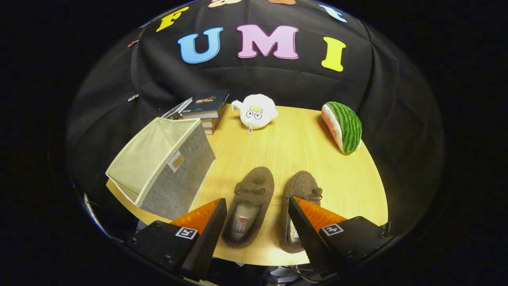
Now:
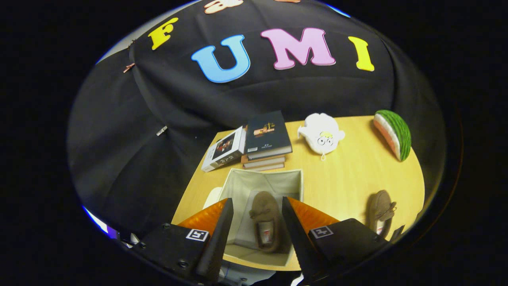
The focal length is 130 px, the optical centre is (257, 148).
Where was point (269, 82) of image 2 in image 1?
[230, 67]
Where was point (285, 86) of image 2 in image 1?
[243, 72]
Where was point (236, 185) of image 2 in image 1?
[158, 133]
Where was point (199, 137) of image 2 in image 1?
[161, 109]
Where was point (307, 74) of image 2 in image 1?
[267, 65]
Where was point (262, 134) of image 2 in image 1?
[201, 102]
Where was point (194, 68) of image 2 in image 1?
[176, 50]
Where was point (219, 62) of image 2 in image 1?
[195, 47]
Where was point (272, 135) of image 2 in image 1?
[209, 103]
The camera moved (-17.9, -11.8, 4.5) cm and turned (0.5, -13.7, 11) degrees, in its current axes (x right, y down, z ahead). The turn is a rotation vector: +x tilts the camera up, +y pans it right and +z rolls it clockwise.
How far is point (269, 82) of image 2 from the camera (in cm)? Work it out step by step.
In image 1: (230, 67)
Lens distortion: too large to triangulate
Depth by eye ≈ 63.3 cm
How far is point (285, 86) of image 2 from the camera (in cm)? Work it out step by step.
In image 1: (243, 72)
Lens distortion: too large to triangulate
Depth by eye ≈ 64.0 cm
